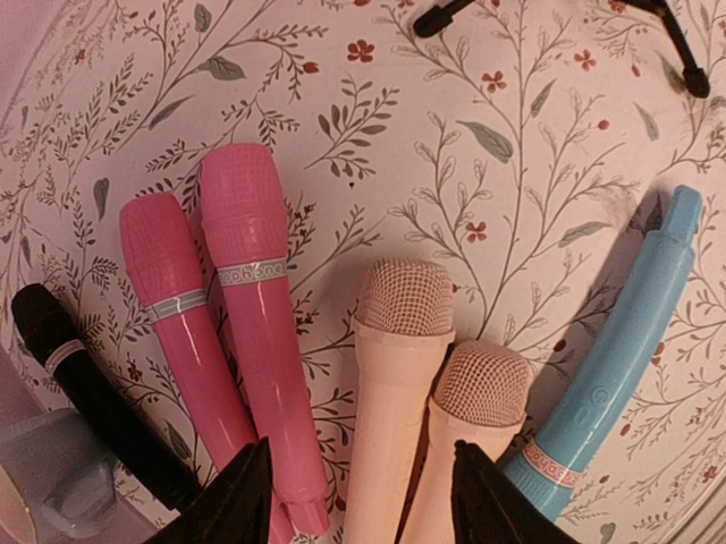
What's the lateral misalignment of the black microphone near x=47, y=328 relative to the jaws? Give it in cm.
The sideways correction needed to align the end effector with the black microphone near x=47, y=328 is 22.8 cm left.
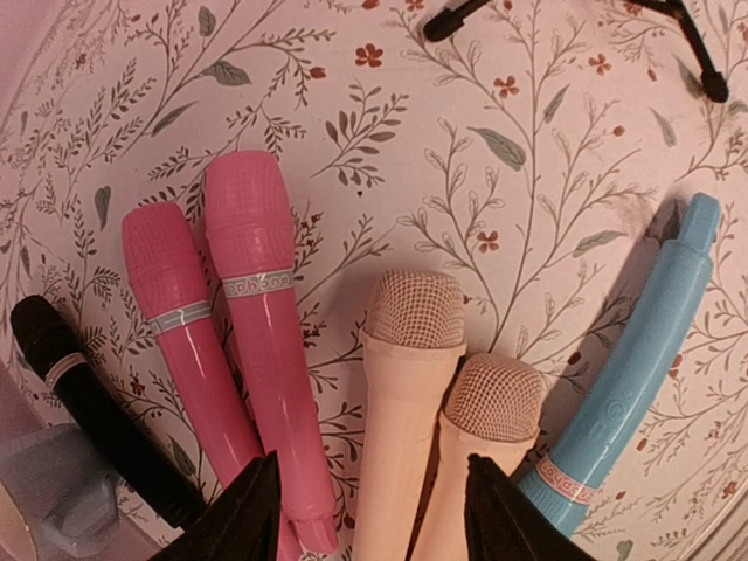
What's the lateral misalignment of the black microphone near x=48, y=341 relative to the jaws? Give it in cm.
The sideways correction needed to align the end effector with the black microphone near x=48, y=341 is 22.8 cm left.
